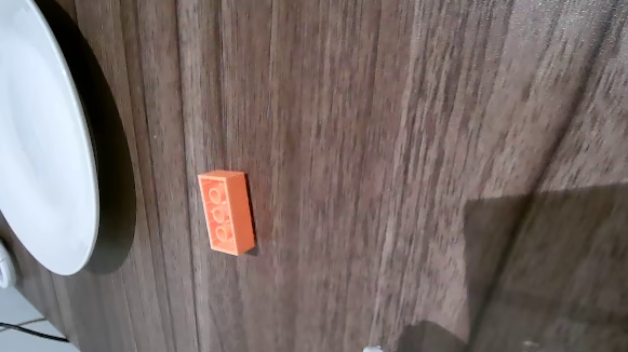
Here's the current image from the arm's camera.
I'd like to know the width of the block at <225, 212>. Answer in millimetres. Best guess: 21 mm.
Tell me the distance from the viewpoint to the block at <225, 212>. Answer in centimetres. The block at <225, 212> sits about 16.0 cm away.
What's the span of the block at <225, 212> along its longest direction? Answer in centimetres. Somewhere around 3.7 cm.
